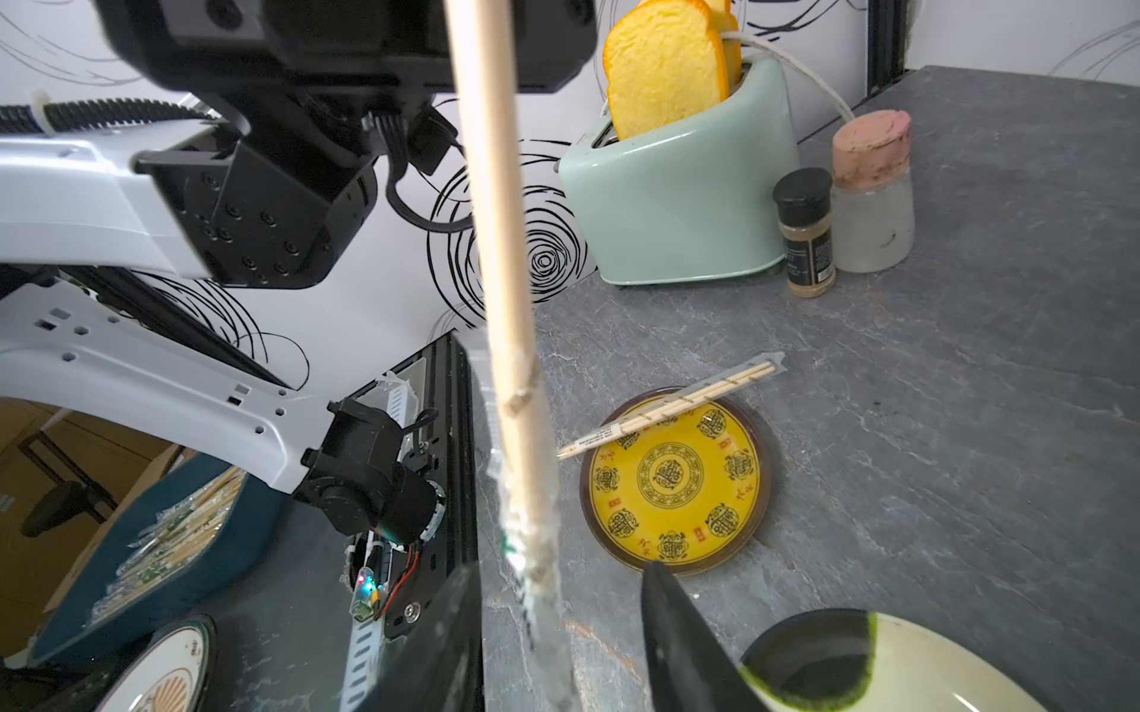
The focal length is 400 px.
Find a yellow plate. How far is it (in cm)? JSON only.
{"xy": [678, 483], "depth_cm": 32.0}
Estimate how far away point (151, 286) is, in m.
0.54
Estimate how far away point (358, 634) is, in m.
0.38
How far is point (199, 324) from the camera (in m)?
0.58
